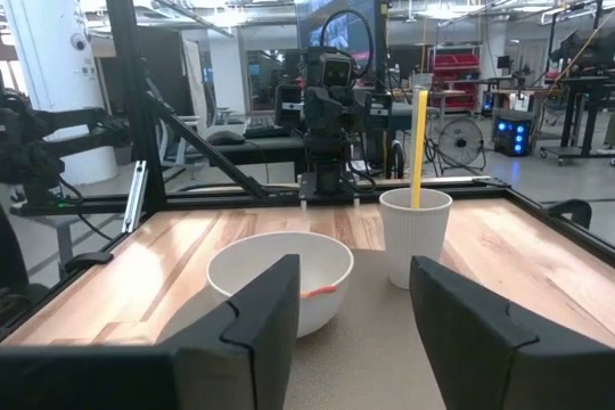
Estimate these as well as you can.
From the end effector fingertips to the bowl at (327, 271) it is 30 cm.
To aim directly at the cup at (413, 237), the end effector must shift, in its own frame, down.
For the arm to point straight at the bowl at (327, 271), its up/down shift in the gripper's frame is 15 cm down.
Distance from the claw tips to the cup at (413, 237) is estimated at 31 cm.
